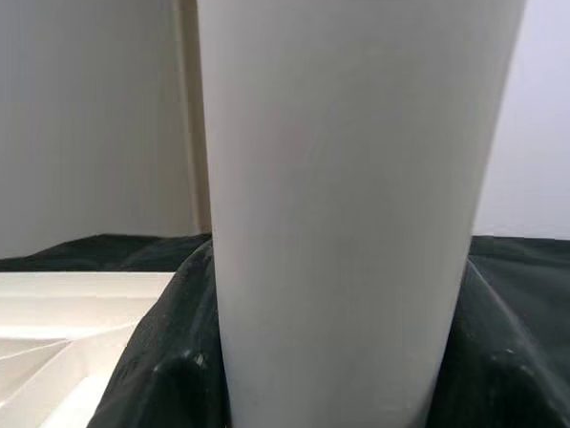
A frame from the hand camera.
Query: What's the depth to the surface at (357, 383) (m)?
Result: The surface at (357, 383) sits about 0.057 meters away.
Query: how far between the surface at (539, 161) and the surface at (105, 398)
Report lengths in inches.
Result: Looks like 21.2 inches.
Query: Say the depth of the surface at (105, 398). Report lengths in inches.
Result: 2.3 inches, roughly.
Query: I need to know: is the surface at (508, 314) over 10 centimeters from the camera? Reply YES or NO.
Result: NO
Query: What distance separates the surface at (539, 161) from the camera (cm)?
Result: 46.9 centimeters or so.
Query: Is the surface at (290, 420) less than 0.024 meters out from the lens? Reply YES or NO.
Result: NO
